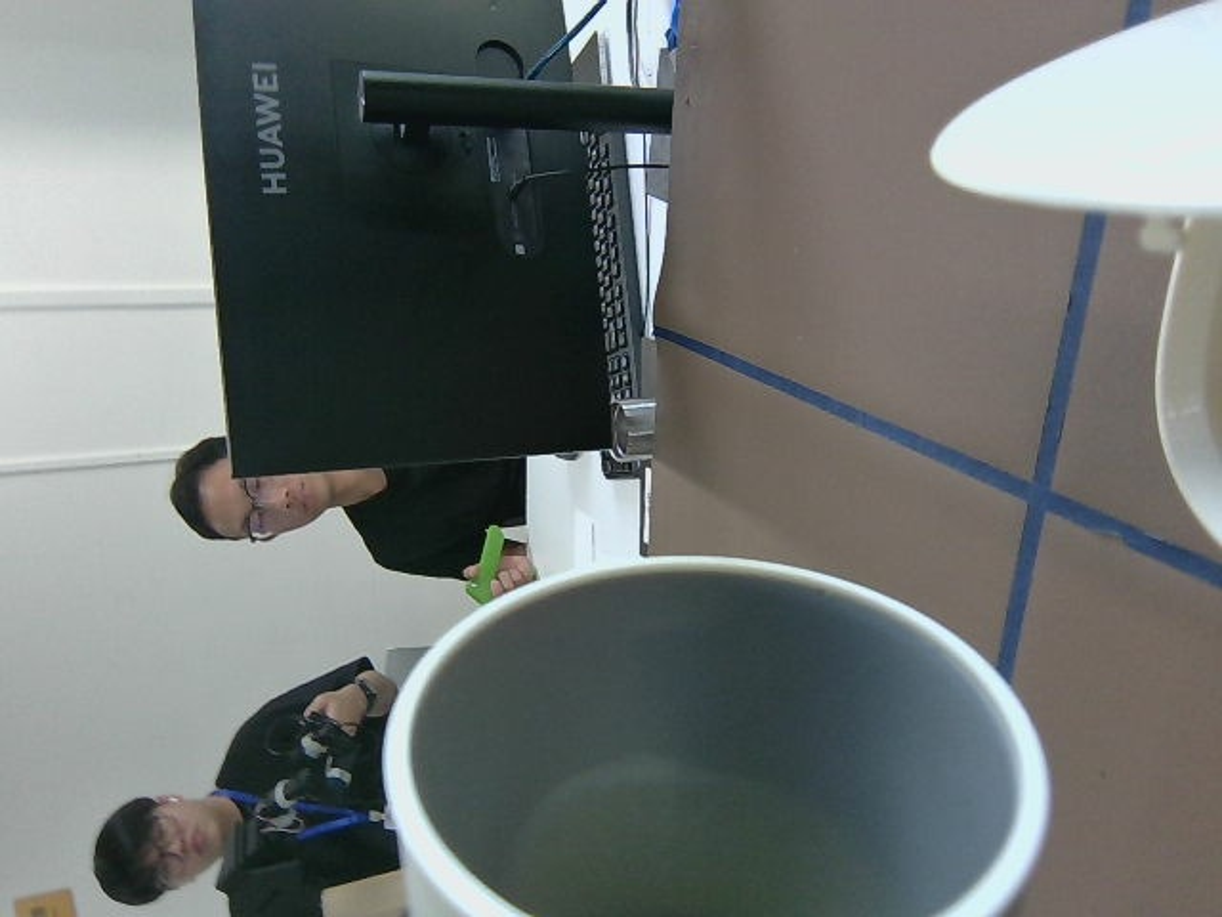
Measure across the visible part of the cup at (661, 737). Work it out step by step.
Real size ~ 8.6 cm
Endpoints: (386, 737), (1037, 737)
Apparent size = 1037 - 386 = 651 px
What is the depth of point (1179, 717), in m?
0.352
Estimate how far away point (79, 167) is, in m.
2.134
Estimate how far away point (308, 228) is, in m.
0.698
